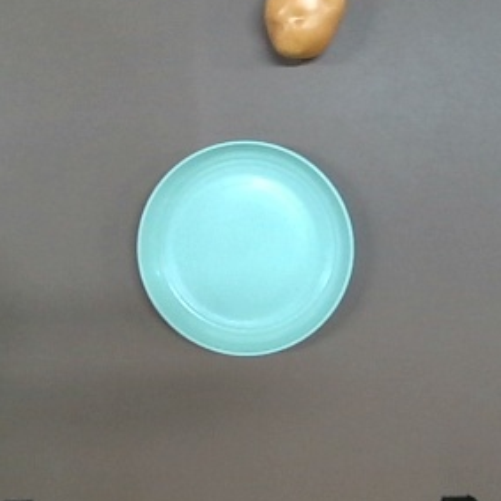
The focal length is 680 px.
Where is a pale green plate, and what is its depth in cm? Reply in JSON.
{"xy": [243, 243], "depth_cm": 64.3}
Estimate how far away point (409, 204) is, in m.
0.645
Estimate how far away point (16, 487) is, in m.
0.681
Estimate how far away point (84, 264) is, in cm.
65.4
